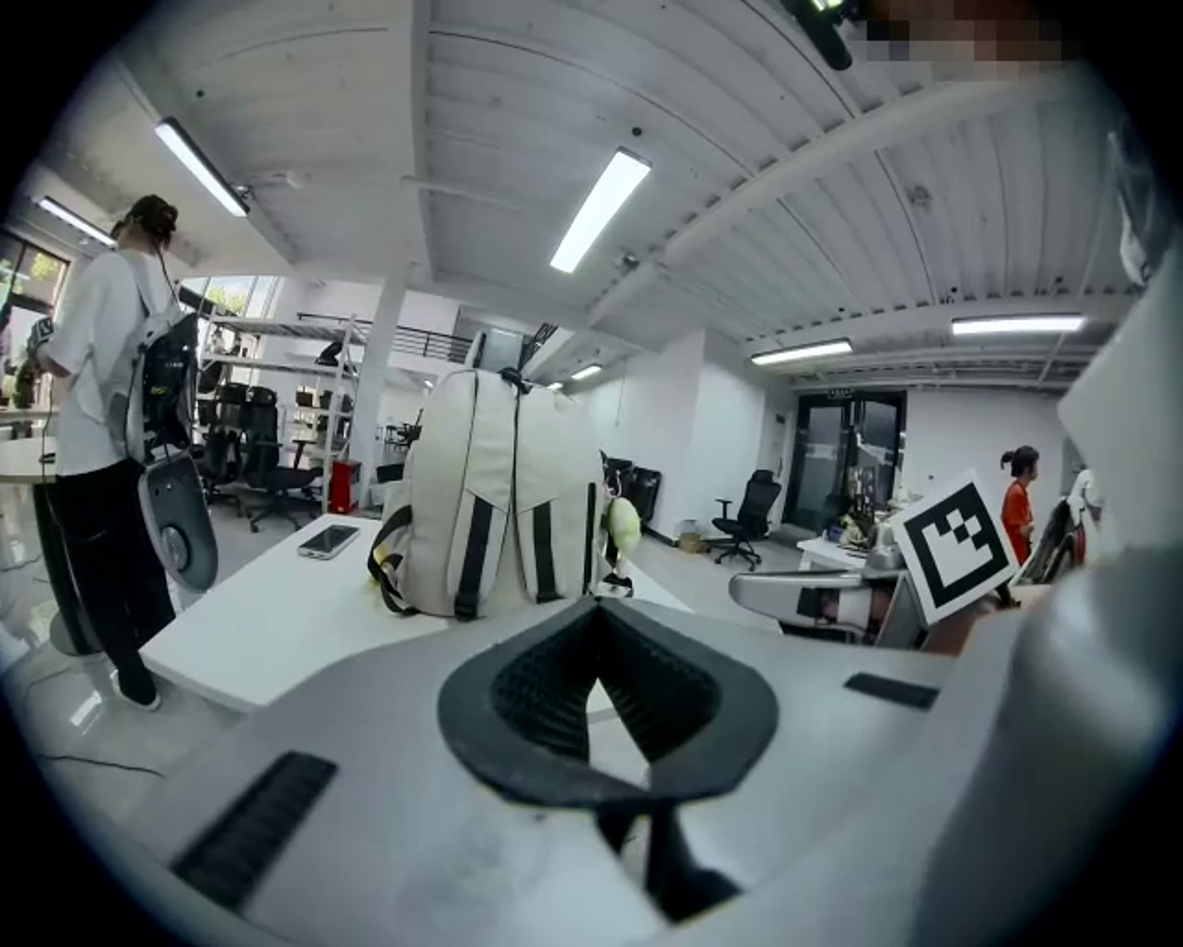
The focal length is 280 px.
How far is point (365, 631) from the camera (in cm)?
26.9
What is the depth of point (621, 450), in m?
4.518
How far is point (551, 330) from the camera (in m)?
4.582
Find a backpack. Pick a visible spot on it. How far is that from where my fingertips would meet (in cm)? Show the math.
Where the fingertips would meet: at (613, 595), depth ≈ 11.0 cm
Backpack: at (490, 491), depth ≈ 37.3 cm
Ahead = object depth − fingertip depth = 37.3 − 11.0 = 26.3 cm
Right of the fingertips ≈ -15.2 cm
Down from the fingertips ≈ -2.0 cm
Total distance = √(ahead² + right² + down²) = √(26.3² + (-15.2)² + (-2.0)²) = 30.4 cm
